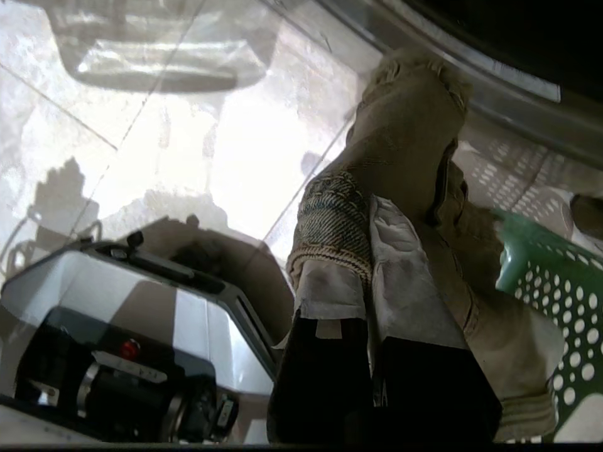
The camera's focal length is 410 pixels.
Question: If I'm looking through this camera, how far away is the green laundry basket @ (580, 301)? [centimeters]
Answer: 54.5

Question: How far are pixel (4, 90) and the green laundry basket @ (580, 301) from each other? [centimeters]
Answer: 109.6

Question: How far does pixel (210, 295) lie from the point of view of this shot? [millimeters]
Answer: 584

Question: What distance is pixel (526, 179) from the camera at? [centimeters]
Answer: 71.3

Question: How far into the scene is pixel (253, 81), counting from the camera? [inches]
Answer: 30.2

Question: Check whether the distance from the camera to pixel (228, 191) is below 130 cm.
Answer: Yep.

